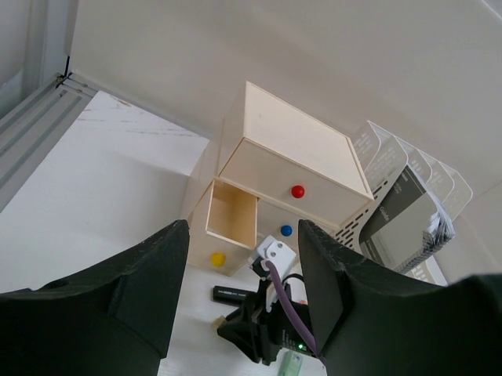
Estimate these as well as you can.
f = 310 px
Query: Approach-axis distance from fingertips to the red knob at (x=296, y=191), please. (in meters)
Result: Close to 0.196 meters.
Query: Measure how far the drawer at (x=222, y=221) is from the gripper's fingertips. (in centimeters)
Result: Around 34.6 centimeters to the drawer at (x=222, y=221).
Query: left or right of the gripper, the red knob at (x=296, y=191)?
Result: Right, no doubt.
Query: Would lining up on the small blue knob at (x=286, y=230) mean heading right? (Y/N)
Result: Y
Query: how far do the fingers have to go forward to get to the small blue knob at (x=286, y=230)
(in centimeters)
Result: Roughly 18.4 centimeters.
